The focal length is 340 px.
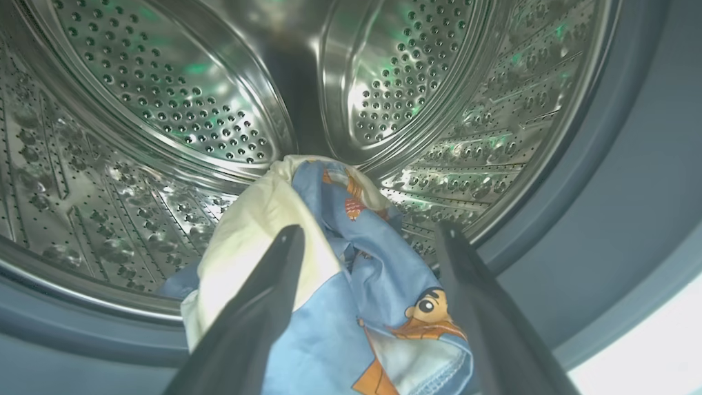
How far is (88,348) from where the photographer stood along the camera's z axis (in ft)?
0.59

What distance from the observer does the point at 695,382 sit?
5.74 inches

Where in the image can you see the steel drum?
(145, 69)

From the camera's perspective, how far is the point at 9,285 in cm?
16.5

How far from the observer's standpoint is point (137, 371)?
188mm

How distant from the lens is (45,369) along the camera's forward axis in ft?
0.52

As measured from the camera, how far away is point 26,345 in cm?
15.6

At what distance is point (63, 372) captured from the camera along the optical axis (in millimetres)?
163
